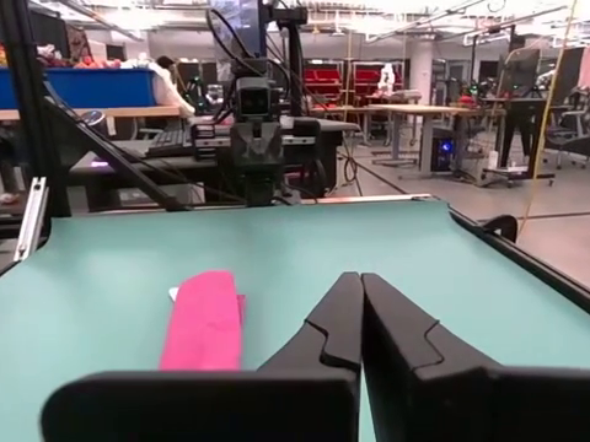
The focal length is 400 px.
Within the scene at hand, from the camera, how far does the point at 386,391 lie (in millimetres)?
73

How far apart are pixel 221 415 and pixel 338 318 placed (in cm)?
4.4

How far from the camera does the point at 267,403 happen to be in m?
0.035

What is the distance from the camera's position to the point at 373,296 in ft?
0.289

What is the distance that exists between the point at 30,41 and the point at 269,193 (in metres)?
0.421

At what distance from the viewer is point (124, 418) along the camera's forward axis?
3.6 cm

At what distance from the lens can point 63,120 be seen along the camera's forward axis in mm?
660

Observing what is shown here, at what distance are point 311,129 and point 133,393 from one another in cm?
60.8

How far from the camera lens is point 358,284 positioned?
96 mm

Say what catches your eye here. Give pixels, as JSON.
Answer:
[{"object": "towel", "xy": [205, 322]}]

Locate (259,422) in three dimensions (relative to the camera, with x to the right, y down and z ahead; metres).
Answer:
(-0.003, 0.018, 0.035)

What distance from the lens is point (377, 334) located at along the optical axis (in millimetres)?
76

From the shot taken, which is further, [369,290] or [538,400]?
[369,290]

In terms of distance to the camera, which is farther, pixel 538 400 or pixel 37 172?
pixel 37 172

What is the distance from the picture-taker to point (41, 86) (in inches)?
24.59

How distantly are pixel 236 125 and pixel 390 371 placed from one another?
1.807 ft

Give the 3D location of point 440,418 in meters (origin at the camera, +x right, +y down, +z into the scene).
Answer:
(0.018, 0.025, 0.049)
